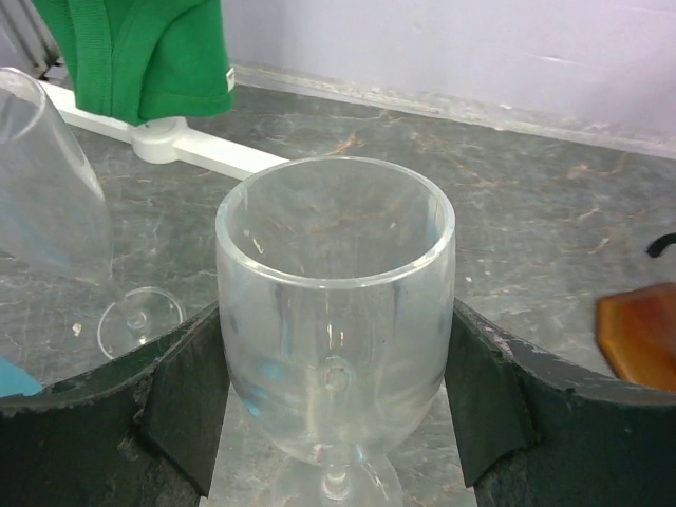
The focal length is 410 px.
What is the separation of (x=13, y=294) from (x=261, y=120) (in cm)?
28.7

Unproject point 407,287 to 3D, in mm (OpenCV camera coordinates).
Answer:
(15, 8, 99)

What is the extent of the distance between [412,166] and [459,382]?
1.185 ft

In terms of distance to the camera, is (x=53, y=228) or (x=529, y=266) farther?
(x=529, y=266)

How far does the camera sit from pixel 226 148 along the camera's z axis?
411 millimetres

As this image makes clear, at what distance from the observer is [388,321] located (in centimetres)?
10.1

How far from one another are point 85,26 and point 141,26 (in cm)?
3.6

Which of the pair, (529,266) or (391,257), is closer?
(391,257)

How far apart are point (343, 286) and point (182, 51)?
11.52 inches

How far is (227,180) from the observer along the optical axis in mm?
414

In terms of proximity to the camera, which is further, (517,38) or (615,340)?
(517,38)

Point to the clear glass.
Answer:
[336, 318]

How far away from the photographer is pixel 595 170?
482 millimetres

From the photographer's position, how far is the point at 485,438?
0.097 metres

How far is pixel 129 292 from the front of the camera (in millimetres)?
339

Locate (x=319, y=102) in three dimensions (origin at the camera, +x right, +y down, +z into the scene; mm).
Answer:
(-30, -180, 493)

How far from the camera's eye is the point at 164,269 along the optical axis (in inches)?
13.94

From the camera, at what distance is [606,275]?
15.80 inches
